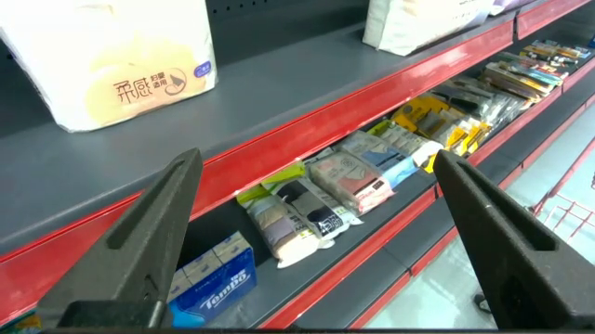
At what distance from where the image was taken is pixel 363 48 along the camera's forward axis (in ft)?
1.311

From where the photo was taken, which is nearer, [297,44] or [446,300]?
[297,44]

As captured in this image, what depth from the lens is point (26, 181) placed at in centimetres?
23.5

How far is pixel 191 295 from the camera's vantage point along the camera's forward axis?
0.476m

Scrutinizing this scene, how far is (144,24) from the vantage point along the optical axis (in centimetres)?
25.2

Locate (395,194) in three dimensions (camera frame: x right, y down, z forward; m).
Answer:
(0.251, 0.048, 0.773)

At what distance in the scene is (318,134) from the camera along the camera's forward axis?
30.8 centimetres

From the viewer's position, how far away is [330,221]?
2.141 feet

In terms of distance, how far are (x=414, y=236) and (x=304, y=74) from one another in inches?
37.98

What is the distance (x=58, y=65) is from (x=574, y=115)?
88.47 inches

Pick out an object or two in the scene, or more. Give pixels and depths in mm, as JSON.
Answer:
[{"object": "red-edged shelf boards", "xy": [307, 130], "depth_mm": 298}]

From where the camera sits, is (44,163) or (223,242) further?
(223,242)

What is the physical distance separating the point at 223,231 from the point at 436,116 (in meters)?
0.703

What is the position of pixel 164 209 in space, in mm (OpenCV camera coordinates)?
(-42, 11, 97)

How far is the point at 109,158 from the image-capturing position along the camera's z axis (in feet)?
0.815

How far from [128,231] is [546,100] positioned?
1.385 meters

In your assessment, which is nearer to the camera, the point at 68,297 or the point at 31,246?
the point at 68,297

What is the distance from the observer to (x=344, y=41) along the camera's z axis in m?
0.421
